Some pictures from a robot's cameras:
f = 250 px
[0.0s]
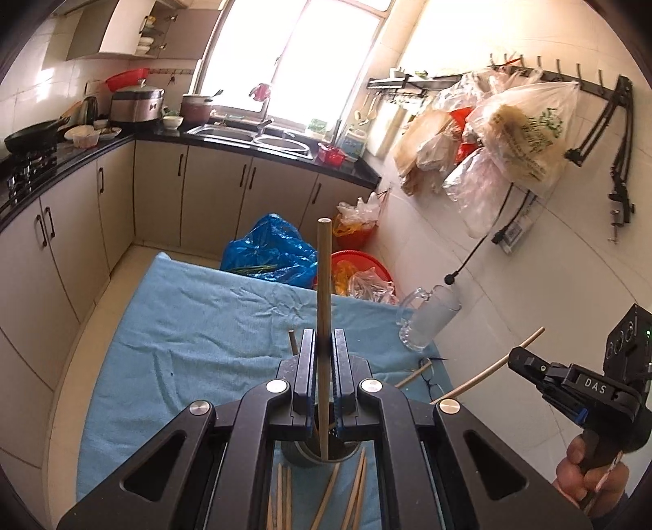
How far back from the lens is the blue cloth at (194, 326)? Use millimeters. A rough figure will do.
394
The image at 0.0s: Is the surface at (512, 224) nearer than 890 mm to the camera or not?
Yes.
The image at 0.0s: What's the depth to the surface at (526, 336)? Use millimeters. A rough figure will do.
444
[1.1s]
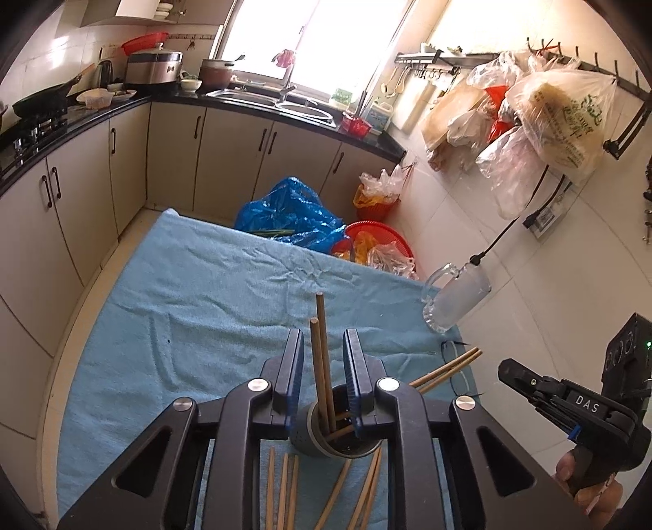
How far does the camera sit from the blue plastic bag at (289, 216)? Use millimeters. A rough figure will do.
797
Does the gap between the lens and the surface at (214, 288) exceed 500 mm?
No.
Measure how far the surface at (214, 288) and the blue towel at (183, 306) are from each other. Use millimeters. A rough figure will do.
61
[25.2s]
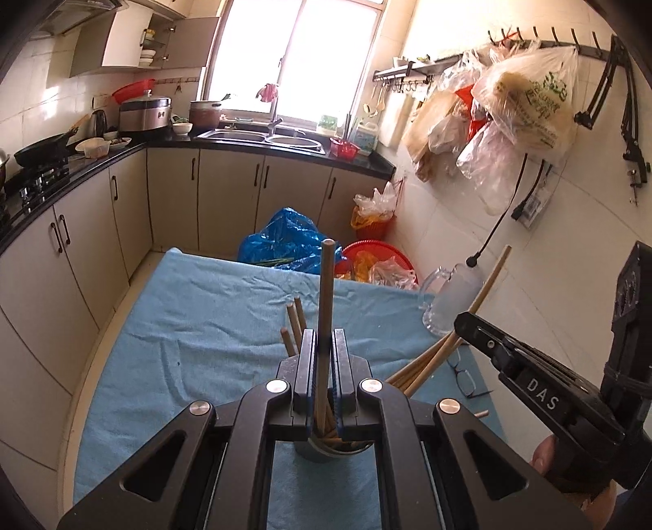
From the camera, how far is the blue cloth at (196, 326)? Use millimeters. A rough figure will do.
369
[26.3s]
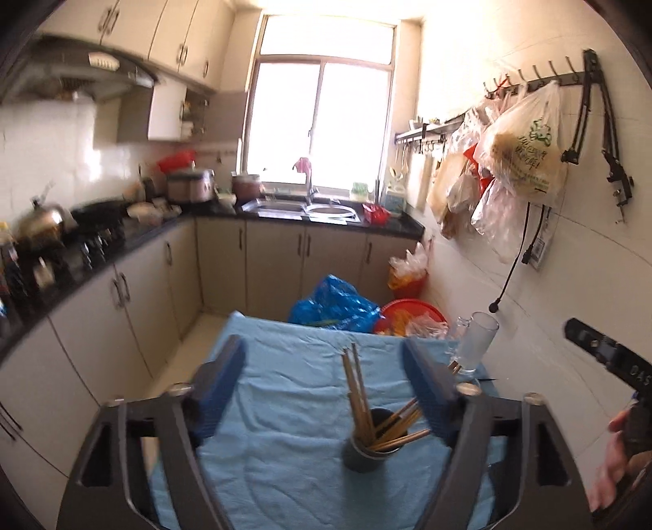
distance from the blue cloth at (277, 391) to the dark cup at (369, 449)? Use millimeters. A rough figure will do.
235
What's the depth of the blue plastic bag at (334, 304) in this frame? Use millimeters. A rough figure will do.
984
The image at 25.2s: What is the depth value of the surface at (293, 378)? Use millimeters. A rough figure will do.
86
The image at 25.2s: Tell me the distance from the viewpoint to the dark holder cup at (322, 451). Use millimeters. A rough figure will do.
208
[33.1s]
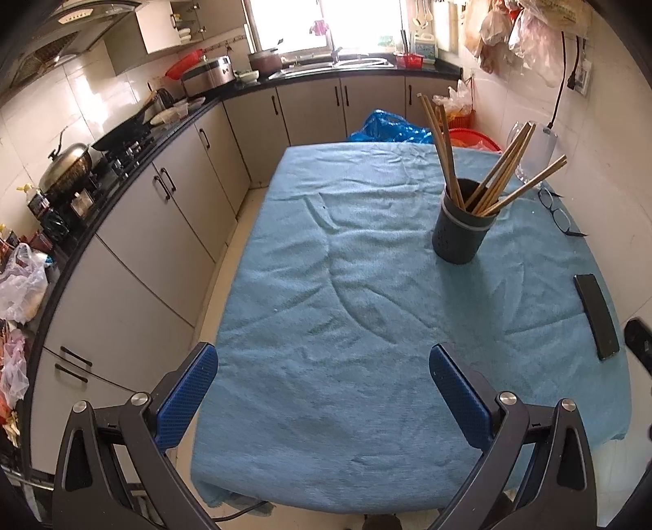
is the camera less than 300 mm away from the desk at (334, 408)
Yes.
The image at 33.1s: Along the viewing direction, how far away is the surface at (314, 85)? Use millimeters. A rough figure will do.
1118
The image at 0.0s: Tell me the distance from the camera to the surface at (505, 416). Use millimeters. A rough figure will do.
421
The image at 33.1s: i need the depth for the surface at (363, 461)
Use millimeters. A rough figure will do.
201
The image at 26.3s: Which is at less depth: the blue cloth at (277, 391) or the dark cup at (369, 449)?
dark cup
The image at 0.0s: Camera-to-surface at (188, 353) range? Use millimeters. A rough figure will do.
351
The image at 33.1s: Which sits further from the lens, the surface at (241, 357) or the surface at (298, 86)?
surface at (298, 86)
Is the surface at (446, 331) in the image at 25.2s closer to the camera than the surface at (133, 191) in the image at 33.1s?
Yes.
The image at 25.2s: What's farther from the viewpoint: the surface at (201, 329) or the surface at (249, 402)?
surface at (201, 329)
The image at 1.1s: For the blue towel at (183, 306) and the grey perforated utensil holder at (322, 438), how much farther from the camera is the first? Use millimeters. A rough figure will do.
130
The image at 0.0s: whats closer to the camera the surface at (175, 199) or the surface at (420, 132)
surface at (420, 132)
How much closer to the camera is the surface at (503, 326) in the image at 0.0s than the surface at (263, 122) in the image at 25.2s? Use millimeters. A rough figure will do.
1012
